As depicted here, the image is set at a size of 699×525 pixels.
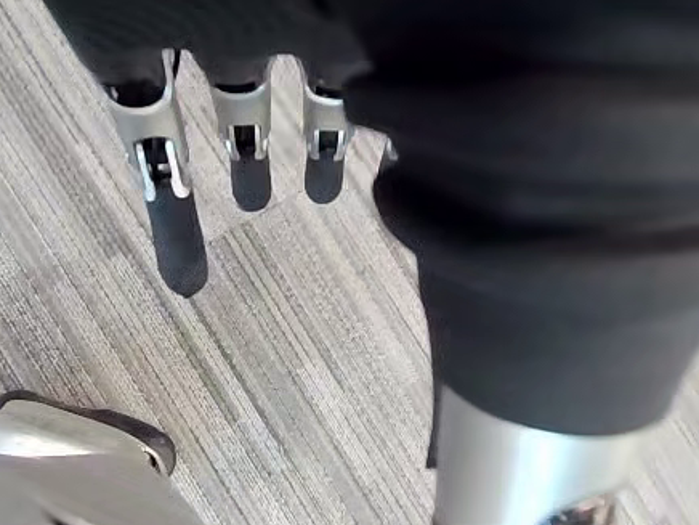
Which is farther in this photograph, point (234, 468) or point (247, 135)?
point (234, 468)

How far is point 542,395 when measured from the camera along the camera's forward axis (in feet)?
0.23

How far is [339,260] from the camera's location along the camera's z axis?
635mm

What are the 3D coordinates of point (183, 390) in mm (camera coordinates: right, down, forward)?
(-191, 147, 546)

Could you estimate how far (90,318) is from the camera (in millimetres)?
521

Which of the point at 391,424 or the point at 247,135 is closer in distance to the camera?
the point at 247,135

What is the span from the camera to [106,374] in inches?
20.44

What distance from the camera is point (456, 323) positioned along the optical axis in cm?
7.1

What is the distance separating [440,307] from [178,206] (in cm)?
9.2

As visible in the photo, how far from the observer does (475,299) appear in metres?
0.07

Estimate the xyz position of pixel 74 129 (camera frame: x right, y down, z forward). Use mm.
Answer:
(-317, -153, 536)

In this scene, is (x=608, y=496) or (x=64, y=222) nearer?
(x=608, y=496)

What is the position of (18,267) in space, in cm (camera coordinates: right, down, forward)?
(-35.8, 0.5, 50.1)

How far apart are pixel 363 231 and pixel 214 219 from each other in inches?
7.76

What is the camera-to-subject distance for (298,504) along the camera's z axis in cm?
57.9

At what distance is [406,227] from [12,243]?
0.57 metres

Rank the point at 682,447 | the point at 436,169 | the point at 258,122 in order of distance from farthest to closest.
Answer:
the point at 682,447
the point at 258,122
the point at 436,169

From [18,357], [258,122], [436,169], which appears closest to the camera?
[436,169]

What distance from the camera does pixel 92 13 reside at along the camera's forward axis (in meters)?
0.08

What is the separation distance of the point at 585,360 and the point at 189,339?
0.54 m

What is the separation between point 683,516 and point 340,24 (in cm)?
98.6

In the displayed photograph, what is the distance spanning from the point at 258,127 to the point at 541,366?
0.422 ft

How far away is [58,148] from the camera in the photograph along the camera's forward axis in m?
0.53
